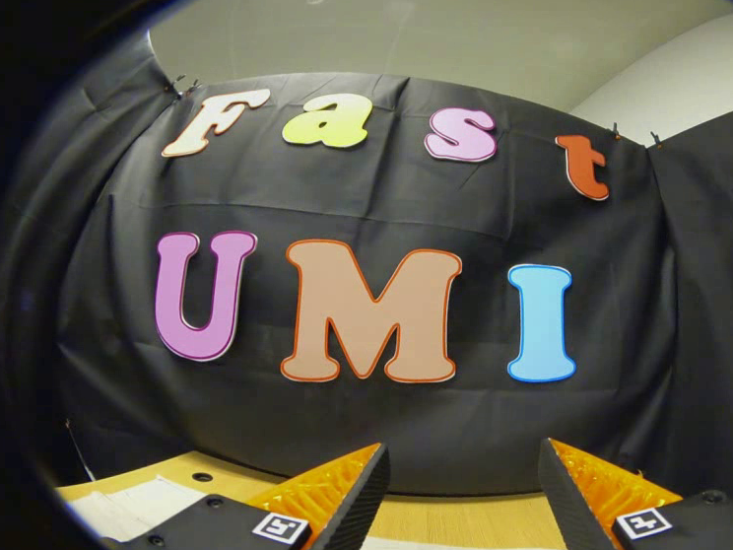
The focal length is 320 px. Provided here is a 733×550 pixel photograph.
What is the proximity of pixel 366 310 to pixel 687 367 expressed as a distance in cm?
88.9

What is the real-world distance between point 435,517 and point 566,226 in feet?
2.73

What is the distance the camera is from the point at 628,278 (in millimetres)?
614

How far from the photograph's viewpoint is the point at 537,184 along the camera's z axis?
68.5cm

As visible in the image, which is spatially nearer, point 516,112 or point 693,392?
point 693,392

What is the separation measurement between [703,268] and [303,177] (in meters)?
1.12

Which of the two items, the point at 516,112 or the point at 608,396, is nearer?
the point at 608,396

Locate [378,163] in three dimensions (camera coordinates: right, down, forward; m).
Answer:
(0.013, -0.296, 0.702)

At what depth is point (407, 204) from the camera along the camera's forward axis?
0.67 m

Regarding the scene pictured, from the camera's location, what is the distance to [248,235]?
657mm

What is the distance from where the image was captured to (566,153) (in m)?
0.73

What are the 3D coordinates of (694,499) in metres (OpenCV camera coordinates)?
(0.091, 0.077, 0.029)

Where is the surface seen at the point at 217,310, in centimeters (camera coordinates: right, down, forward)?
(-33.1, 7.4, 62.8)

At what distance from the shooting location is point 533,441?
510mm

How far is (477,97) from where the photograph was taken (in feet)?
2.60

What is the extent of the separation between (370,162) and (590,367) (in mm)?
750

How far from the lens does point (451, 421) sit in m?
0.54

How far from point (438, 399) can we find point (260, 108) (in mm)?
969

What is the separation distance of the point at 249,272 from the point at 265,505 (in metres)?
0.61

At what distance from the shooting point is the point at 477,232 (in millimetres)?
643
